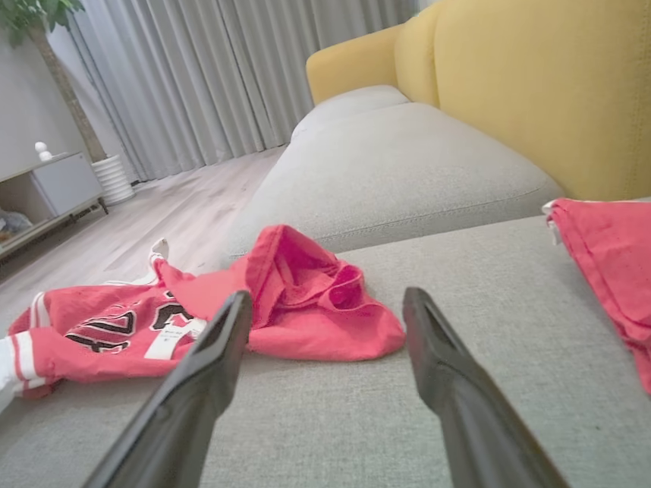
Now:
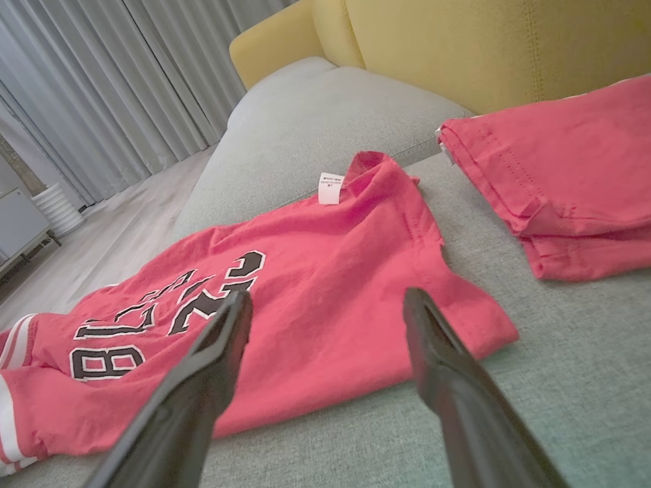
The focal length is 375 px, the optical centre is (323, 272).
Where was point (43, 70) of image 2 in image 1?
[129, 48]
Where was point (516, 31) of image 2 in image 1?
[621, 112]
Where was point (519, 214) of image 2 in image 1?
[636, 320]
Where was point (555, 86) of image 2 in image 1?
[650, 174]
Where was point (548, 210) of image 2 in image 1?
out of view
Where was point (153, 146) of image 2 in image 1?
[213, 139]
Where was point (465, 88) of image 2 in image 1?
[550, 154]
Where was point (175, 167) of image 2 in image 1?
[230, 162]
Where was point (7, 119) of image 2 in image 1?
[86, 86]
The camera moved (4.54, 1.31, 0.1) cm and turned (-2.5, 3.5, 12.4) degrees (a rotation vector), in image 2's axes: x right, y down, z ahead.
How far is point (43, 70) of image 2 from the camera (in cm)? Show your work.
Same point in image 1: (129, 48)
Lens distortion: too large to triangulate
Depth by eye ≈ 307.8 cm
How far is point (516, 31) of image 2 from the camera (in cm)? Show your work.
Same point in image 1: (621, 112)
Lens distortion: too large to triangulate
Depth by eye ≈ 45.4 cm
